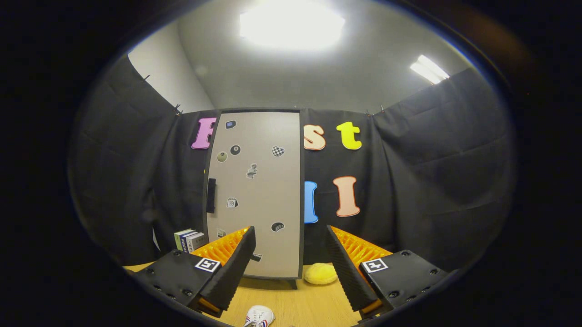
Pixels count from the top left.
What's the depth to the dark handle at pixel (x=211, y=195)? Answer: 48.1 cm
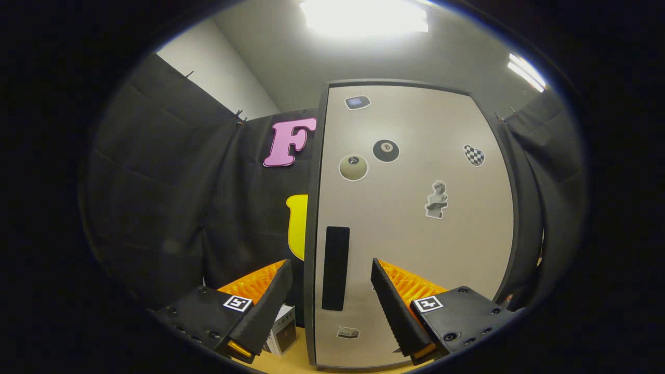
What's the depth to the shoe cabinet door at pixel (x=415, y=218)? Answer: 22.6 cm
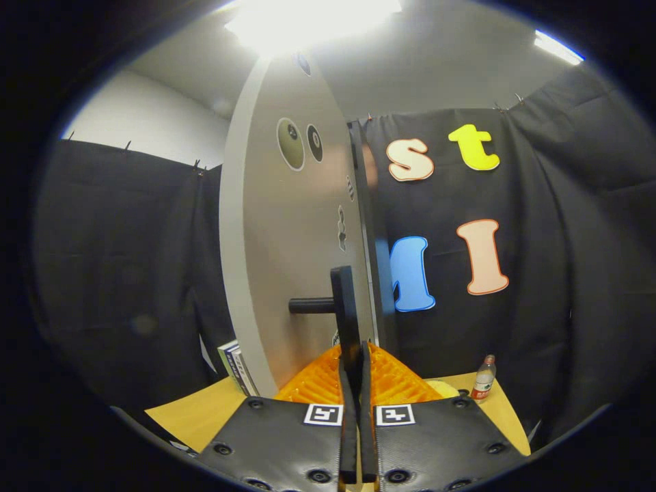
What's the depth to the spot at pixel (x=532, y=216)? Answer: 60.8 cm
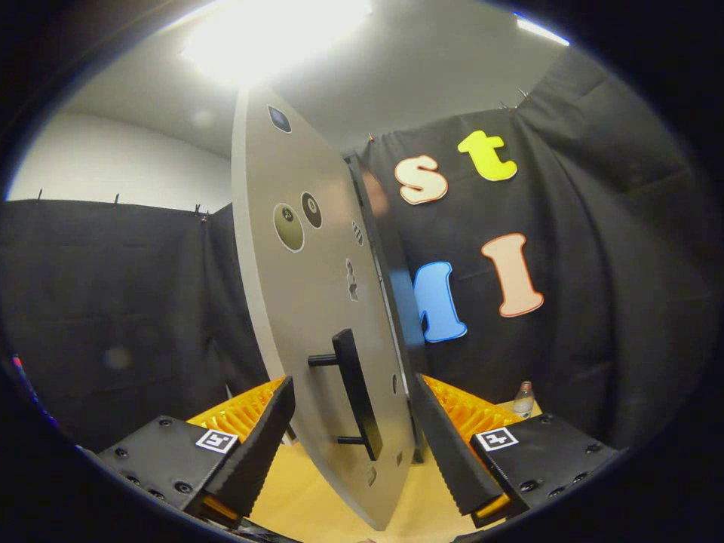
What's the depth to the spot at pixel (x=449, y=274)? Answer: 80.8 cm
